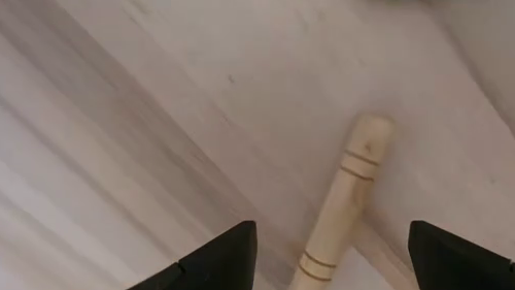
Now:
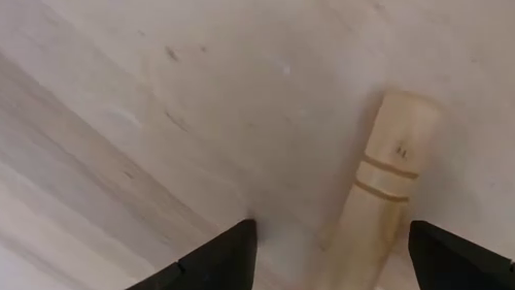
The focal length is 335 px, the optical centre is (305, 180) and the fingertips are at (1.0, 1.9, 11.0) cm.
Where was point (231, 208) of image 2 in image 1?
[256, 182]
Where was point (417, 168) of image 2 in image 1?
[379, 160]
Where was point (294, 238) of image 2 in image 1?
[294, 204]
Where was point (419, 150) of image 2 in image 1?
[380, 148]
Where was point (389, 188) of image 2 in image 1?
[361, 170]
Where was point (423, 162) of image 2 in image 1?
[383, 156]
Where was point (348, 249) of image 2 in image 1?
[332, 210]
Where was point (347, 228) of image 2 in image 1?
[333, 196]
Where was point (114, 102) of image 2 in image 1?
[193, 108]
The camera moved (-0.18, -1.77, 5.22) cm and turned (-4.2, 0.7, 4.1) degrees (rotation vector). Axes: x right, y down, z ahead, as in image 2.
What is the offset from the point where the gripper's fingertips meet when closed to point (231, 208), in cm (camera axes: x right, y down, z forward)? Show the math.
Same point in image 1: (256, 182)
Lens distortion: small
Without the rotation = (256, 182) rotated by (4.2, -0.7, -4.1) degrees = (251, 161)
Parallax in y = 161 − 208 = -47 px
Pixels from centre = 161 − 180 = -19 px
Depth = (focal length × move down − pixels from centre × move ahead) ÷ parallax = (335 × (-1.77) − (-19) × 5.22) ÷ (-47) = (-592.95 − (-99.18)) ÷ (-47) = -493.77 ÷ (-47) = 10.5 cm
Right of the camera = (x − centre x) × depth ÷ focal length = (231 − 305) × 10.5 ÷ 335 = -2.3 cm
Down from the camera = (y − centre y) × depth ÷ focal length = (208 − 180) × 10.5 ÷ 335 = 0.9 cm
From the fingertips = (right, down, depth) − fingertips = (-2.3, 0.9, 10.5) − (1.0, 1.9, 11.0) = (-3.3, -1.0, -0.5) cm
Between the fingers? maybe
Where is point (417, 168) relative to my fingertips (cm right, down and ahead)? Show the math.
Same point in image 1: (379, 160)
Lens distortion: small
Without the rotation = (379, 160) rotated by (4.2, -0.7, -4.1) degrees = (373, 130)
Parallax in x = 373 − 417 = -44 px
Pixels from centre = 373 − 305 = 68 px
Depth = (focal length × move right − pixels from centre × move ahead) ÷ parallax = (335 × (-0.18) − 68 × 5.22) ÷ (-44) = (-60.3 − 354.96) ÷ (-44) = -415.26 ÷ (-44) = 9.4 cm
Right of the camera = (x − centre x) × depth ÷ focal length = (417 − 305) × 9.4 ÷ 335 = 3.1 cm
Down from the camera = (y − centre y) × depth ÷ focal length = (168 − 180) × 9.4 ÷ 335 = -0.3 cm
From the fingertips = (right, down, depth) − fingertips = (3.1, -0.3, 9.4) − (1.0, 1.9, 11.0) = (2.1, -2.2, -1.6) cm
Between the fingers? no
